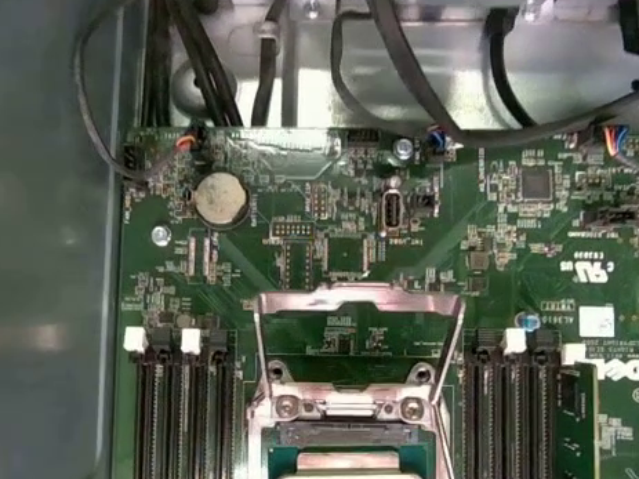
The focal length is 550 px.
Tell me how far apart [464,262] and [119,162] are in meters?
0.140

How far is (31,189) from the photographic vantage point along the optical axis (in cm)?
15.4

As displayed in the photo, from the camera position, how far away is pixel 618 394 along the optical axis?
0.670 ft

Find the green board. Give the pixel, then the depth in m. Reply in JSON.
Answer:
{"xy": [323, 200], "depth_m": 0.216}

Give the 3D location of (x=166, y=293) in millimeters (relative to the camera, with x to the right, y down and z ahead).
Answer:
(-60, 21, 211)

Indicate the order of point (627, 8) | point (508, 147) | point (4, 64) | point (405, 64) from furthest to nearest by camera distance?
point (508, 147), point (627, 8), point (405, 64), point (4, 64)

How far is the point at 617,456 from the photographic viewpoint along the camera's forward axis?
20.1cm

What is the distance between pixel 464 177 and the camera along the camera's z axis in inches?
8.55

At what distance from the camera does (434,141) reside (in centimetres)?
20.3

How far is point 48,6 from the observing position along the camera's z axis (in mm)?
166

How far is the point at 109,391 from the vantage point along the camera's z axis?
202mm

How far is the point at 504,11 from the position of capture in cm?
23.0

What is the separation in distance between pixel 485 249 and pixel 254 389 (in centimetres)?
10.4

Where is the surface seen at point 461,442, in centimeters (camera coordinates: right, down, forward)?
(5.3, 7.6, 20.0)

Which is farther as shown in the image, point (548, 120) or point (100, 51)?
point (548, 120)

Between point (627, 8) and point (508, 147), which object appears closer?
point (627, 8)

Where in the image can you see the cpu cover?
[358, 301]

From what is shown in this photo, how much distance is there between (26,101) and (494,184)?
16.4cm

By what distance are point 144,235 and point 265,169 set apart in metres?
0.055
